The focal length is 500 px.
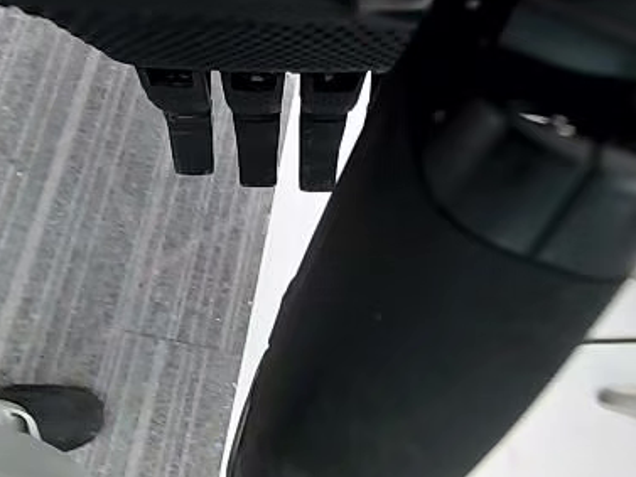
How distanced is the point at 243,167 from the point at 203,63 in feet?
0.23

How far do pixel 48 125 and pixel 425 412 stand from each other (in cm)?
65.8

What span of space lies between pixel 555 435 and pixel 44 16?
0.962 feet

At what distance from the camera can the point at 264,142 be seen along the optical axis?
141mm

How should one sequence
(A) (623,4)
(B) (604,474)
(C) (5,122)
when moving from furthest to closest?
1. (C) (5,122)
2. (B) (604,474)
3. (A) (623,4)

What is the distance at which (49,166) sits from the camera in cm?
59.6

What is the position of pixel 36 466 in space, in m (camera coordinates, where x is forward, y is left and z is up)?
(0.188, 0.107, -0.086)

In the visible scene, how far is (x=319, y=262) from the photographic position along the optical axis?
68mm

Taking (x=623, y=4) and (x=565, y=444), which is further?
(x=565, y=444)

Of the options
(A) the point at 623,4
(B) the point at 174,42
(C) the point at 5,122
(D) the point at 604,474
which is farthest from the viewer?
(C) the point at 5,122

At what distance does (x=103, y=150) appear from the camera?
2.060ft

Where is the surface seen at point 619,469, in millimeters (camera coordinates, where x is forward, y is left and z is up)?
(243, -136, -104)

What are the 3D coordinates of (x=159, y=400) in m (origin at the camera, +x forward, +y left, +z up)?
(0.608, 0.192, -0.195)

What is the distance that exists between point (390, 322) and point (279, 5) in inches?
1.58

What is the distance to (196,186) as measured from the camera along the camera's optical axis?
67.6 cm

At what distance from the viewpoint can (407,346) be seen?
65mm

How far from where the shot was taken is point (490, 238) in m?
0.06

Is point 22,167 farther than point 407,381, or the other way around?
point 22,167

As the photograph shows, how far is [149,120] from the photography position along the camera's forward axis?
66.1cm

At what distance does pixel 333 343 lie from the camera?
0.07 meters

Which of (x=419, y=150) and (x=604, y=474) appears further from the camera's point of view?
(x=604, y=474)

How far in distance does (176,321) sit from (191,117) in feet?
1.79
